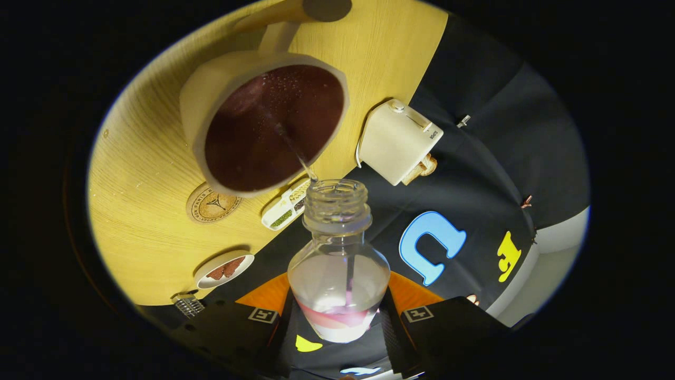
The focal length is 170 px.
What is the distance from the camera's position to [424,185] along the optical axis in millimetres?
711

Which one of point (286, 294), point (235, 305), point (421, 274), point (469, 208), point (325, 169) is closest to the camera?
point (235, 305)

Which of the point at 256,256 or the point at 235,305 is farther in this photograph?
the point at 256,256

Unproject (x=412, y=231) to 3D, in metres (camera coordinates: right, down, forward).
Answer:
(0.284, 0.164, 0.656)

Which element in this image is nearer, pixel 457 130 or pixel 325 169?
pixel 325 169

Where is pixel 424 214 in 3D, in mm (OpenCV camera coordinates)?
(350, 86, 678)

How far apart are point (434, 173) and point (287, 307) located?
827mm

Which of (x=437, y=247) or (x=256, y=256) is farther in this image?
(x=437, y=247)

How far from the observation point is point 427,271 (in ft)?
2.03

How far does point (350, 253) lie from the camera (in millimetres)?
90

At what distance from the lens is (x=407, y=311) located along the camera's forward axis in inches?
2.65

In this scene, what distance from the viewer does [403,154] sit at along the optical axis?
13.74 inches

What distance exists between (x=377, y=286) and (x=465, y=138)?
3.594 ft

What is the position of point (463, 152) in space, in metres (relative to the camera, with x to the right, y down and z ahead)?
(0.682, -0.291, 0.776)

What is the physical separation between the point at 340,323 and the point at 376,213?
0.59 m

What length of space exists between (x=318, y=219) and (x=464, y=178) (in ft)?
3.08

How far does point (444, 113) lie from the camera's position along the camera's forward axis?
773mm

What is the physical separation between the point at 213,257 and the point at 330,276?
1.138 feet

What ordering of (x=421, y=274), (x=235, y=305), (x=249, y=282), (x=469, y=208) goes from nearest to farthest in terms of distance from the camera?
1. (x=235, y=305)
2. (x=249, y=282)
3. (x=421, y=274)
4. (x=469, y=208)

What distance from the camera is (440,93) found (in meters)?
0.69

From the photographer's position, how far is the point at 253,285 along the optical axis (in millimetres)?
540

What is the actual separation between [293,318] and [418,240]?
681mm

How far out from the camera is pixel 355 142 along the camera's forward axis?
45.1cm
